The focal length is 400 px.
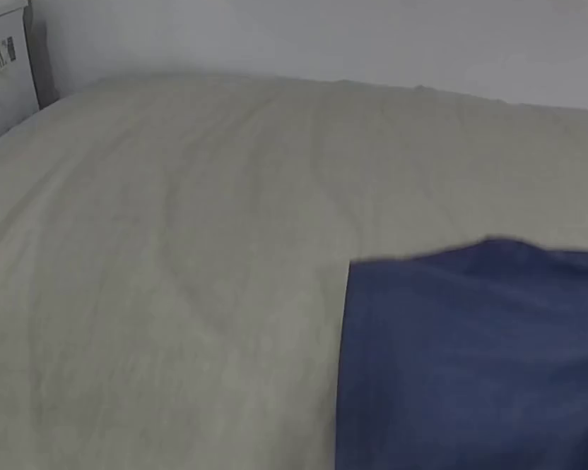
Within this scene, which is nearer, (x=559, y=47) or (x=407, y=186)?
(x=407, y=186)

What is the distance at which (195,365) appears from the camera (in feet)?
0.929

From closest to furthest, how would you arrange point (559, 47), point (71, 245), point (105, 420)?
point (105, 420) → point (71, 245) → point (559, 47)

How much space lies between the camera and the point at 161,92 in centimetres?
90.0

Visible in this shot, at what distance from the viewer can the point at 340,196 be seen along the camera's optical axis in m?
0.449

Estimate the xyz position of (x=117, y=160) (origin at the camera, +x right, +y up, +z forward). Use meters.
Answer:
(-0.270, 0.119, 0.585)

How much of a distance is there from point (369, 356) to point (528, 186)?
36.6cm

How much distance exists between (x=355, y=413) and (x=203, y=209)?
289 mm

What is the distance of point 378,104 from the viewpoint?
749mm

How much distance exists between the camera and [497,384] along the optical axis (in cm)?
22.9

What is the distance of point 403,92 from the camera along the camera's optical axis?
0.839 m

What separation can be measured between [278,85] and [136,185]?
0.494 meters

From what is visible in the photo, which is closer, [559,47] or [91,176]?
[91,176]

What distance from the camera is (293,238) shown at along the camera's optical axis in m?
0.392

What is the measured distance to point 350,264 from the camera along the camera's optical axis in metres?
0.351

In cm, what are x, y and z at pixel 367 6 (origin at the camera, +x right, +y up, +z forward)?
(13.9, 56.9, 89.5)

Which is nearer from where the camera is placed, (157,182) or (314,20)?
(157,182)

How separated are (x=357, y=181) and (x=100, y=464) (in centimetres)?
38.9

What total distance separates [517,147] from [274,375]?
0.558 meters

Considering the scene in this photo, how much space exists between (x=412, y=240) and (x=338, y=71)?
75.8 centimetres

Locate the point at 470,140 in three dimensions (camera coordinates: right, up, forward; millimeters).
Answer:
(275, 164, 603)

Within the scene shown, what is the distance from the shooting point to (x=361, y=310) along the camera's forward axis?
30.2 cm

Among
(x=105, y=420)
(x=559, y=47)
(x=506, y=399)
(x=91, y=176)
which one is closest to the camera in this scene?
(x=506, y=399)
